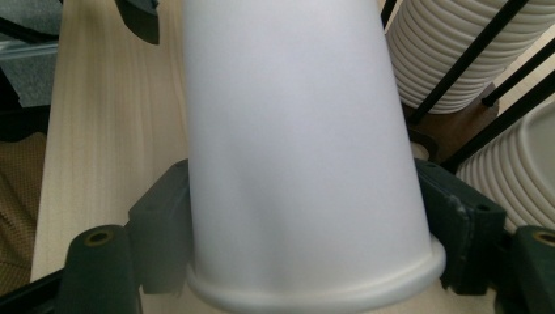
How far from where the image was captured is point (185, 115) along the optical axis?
0.19 meters

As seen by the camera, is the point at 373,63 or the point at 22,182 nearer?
the point at 373,63

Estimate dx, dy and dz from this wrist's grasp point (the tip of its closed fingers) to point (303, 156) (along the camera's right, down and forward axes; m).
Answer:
(-0.003, -0.007, -0.053)

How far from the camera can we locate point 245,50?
0.06 m

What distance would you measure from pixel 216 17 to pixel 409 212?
0.205 ft

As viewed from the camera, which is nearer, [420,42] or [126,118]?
[420,42]

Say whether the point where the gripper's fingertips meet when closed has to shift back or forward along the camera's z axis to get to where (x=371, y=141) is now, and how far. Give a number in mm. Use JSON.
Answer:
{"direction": "back", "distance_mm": 50}

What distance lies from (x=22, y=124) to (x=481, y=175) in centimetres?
45.6

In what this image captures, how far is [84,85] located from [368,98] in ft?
0.68

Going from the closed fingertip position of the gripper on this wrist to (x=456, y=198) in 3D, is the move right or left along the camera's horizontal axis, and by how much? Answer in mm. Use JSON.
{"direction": "right", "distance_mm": 34}

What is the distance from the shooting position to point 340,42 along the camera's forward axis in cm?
6.2

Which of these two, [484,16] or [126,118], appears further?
[126,118]

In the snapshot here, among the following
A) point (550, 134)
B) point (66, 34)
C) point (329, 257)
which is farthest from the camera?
point (66, 34)

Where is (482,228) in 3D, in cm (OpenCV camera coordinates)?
(4.6, 1.6, 6.3)

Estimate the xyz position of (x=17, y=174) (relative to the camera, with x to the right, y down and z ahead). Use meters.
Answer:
(-0.230, 0.016, 0.250)

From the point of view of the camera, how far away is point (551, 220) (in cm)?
11.6

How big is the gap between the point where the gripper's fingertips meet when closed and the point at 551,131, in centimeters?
10.5

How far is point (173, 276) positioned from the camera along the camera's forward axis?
0.07 metres

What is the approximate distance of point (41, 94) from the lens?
0.94 m

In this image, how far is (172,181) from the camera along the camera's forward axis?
3.08 inches

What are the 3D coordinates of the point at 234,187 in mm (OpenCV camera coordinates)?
(-9, 7, 62)

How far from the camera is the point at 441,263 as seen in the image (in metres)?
0.07

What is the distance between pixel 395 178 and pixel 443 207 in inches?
0.72

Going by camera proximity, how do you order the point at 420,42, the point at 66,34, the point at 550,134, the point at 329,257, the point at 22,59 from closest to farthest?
the point at 329,257
the point at 550,134
the point at 420,42
the point at 66,34
the point at 22,59

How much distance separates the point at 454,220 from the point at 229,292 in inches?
2.16

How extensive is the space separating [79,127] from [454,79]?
225mm

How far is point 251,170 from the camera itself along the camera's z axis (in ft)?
0.20
